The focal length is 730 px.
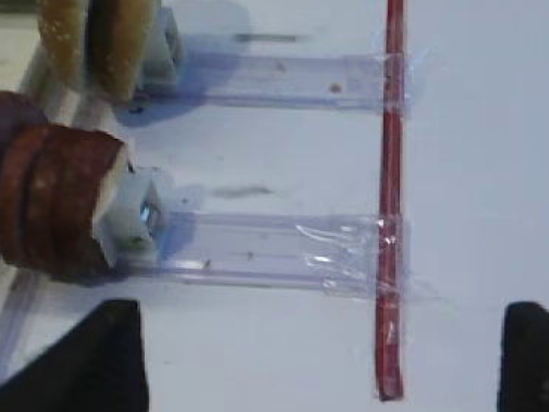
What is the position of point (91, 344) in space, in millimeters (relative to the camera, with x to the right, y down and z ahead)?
(-25, 19, 104)

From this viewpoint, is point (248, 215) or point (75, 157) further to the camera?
point (248, 215)

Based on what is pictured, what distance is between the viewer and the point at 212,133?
0.390 metres

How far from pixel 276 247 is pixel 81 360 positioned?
0.248 m

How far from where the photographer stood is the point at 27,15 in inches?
17.76

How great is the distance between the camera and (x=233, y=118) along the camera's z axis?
39.5 cm

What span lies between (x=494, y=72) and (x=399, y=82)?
5.4cm

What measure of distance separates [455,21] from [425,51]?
0.032m

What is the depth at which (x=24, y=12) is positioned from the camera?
45.0 cm

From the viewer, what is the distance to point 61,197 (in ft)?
1.005

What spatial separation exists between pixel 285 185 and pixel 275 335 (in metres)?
0.079

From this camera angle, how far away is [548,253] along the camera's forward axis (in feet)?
1.082

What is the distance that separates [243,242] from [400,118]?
109 mm

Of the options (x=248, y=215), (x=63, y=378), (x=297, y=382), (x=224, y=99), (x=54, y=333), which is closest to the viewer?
(x=63, y=378)

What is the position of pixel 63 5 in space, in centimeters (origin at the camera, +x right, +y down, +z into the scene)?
(-9.2, -8.8, 32.2)

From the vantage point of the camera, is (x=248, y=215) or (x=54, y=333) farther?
(x=248, y=215)

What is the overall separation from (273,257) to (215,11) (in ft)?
0.590

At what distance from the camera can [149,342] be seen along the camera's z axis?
0.327 m

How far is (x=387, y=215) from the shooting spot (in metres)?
0.350

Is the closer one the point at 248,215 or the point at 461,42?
the point at 248,215

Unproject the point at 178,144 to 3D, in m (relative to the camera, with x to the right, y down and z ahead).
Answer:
(-0.051, -0.033, 0.388)

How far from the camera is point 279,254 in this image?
1.130 feet

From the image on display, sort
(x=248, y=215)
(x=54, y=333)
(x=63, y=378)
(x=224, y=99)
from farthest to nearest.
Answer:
(x=224, y=99)
(x=248, y=215)
(x=54, y=333)
(x=63, y=378)
